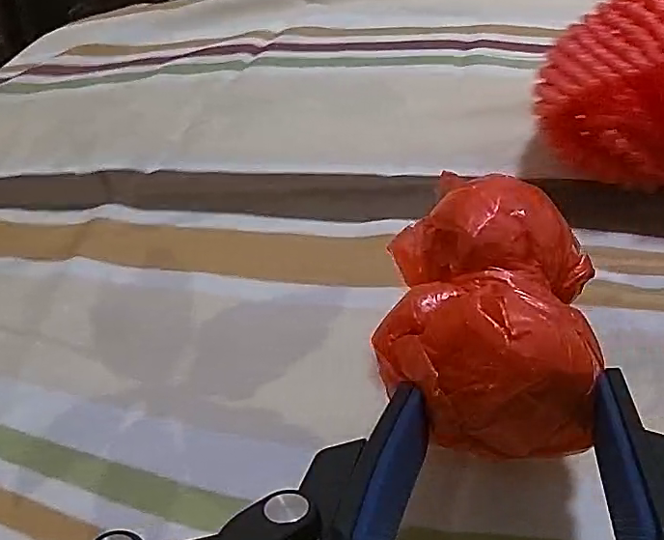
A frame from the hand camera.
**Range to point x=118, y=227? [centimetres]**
It's roughly 24.2 cm from the lens.

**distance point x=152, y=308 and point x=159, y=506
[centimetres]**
Estimated: 7.5 cm.

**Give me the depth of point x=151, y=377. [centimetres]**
Depth: 18.3 cm.

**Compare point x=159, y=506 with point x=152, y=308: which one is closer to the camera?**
Point x=159, y=506 is the nearer one.

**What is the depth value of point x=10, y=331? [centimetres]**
Approximately 21.1 cm.

